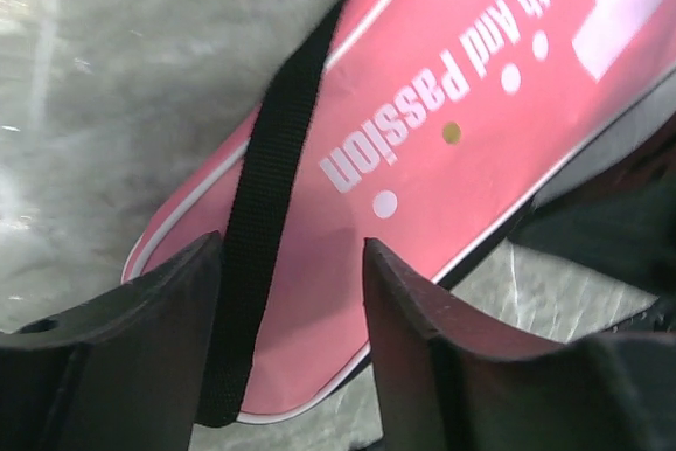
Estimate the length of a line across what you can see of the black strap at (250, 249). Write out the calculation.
Real span ≈ 15.0 cm
Opposite edges: (202, 424), (312, 31)
Apparent span = sqrt((312 - 202)^2 + (424 - 31)^2) = 408 px
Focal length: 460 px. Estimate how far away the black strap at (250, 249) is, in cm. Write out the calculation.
Distance = focal length * real span / apparent span = 460 * 15.0 / 408 = 16.9 cm
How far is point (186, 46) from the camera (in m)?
0.159
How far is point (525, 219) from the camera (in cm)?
24.1
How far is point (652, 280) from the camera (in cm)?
21.5
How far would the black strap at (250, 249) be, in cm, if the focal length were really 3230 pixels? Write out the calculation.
Distance = focal length * real span / apparent span = 3230 * 15.0 / 408 = 118.8 cm
